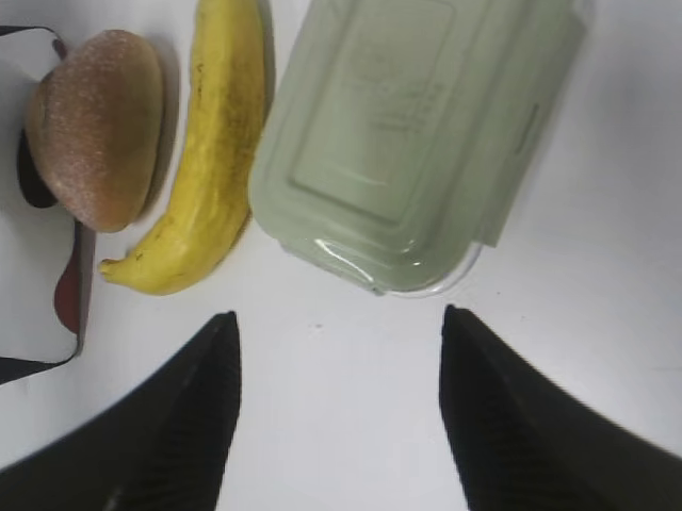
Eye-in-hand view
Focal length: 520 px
length estimate for the bread: 4.2 inches
farther from viewpoint the banana vs the lunch box: the banana
